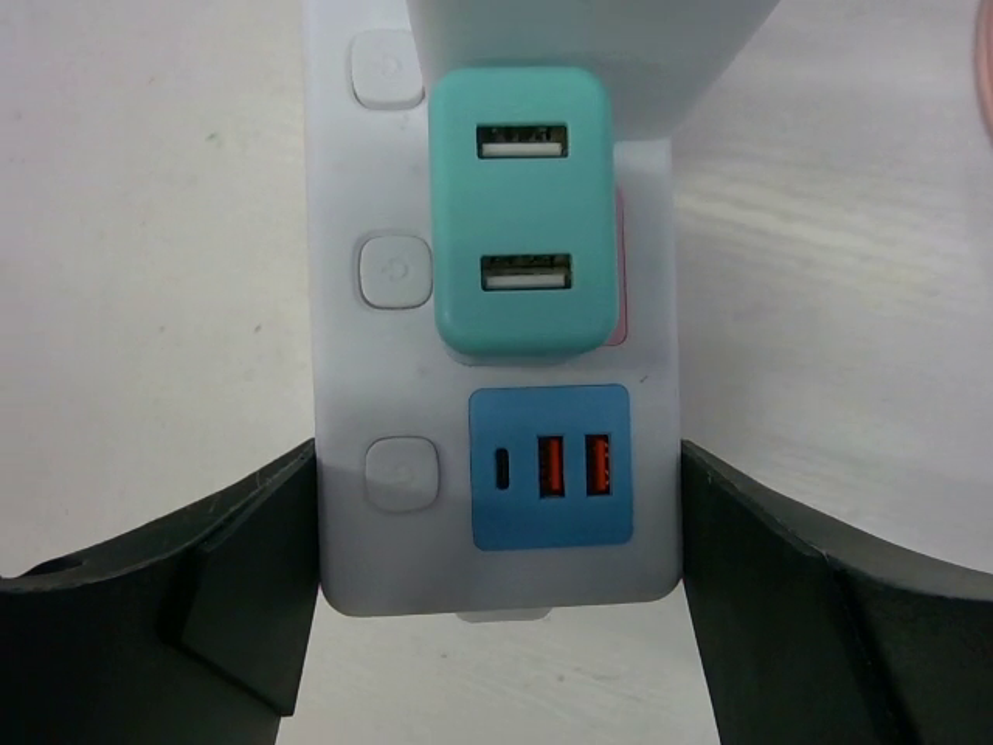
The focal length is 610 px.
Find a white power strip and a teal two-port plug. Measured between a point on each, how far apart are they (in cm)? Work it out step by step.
White power strip: pixel (401, 554), depth ≈ 12.8 cm
Teal two-port plug: pixel (522, 135), depth ≈ 10.8 cm
Offset in the image plane ≈ 8.4 cm
Depth offset = 12.8 - 10.8 = 2.0 cm
Straight-line distance = sqrt(offset in the image plane^2 + depth offset^2) = sqrt(8.4^2 + 2.0^2) = 8.6 cm
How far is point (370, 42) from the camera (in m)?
0.130
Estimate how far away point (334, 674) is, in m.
0.257
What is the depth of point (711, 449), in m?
0.198
